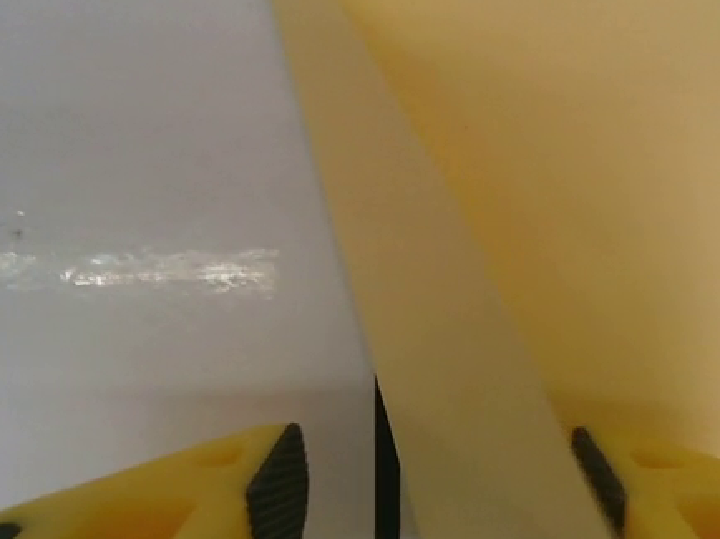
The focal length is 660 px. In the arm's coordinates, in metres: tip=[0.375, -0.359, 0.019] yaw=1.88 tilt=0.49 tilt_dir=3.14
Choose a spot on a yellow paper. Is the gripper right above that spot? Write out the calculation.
Yellow paper: pixel (614, 116)
Spot straight below the gripper: (427, 433)
Error right in the picture ≈ 0.031 m
Error up in the picture ≈ 0.050 m
Picture right, in the arm's axes = (cos(yaw), sin(yaw)) = (cos(1.88), sin(1.88)) = (-0.304, 0.953)
Picture up, in the arm's axes = (-sin(yaw), cos(yaw)) = (-0.953, -0.304)
Move = error right × picture right + error up × picture up = 0.031 × (-0.304, 0.953) + 0.050 × (-0.953, -0.304) = (-0.057, 0.014) m
New position = tip + move = (0.375, -0.359) + (-0.057, 0.014) = (0.318, -0.345) m
Length of the move = √((-0.057)² + 0.014²) = 0.059 m
Lined up (within 0.02 m)? 0.059 ≥ 0.02, so no
